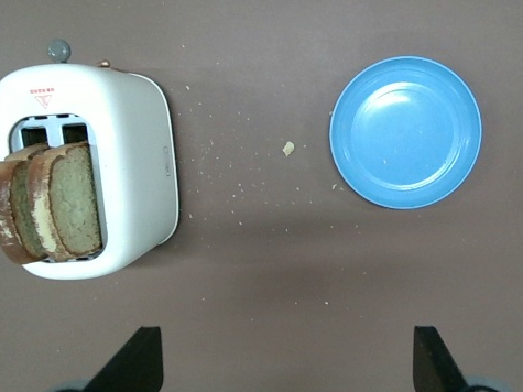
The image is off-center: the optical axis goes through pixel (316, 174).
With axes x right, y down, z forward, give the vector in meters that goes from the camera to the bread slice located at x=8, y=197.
-0.268, 0.020, 0.368
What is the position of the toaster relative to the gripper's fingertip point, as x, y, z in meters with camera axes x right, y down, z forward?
-0.246, -0.132, 0.254
